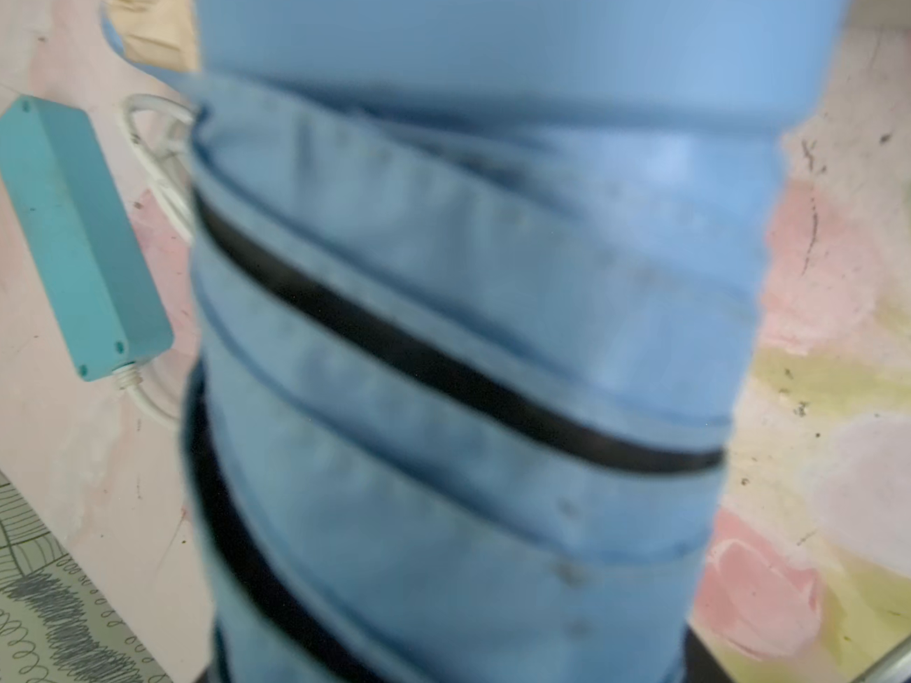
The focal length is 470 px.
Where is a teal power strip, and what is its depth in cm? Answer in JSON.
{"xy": [108, 311], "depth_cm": 27.2}
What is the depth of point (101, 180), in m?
0.295
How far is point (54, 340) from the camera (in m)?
0.338
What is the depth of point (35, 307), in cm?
34.2
